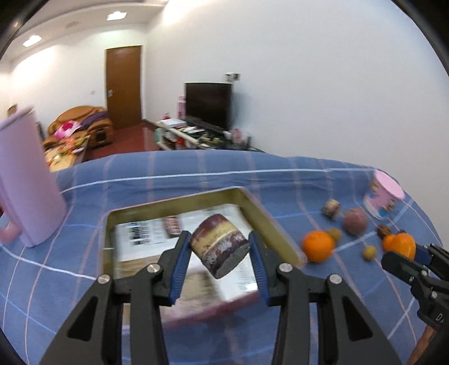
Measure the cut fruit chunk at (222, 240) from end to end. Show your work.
Physical size: about 3.1 cm
Opposite edges: (200, 261), (237, 227)
Apparent size = sqrt((237 - 200)^2 + (261 - 227)^2) = 50 px
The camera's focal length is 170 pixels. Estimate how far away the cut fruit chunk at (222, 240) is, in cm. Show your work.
Distance = focal length * physical size / apparent size = 170 * 3.1 / 50 = 10.5 cm
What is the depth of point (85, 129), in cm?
221.0
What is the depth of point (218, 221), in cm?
10.8
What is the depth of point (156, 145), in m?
2.596
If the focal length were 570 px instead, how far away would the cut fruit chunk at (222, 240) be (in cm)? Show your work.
Distance = focal length * physical size / apparent size = 570 * 3.1 / 50 = 35.3 cm
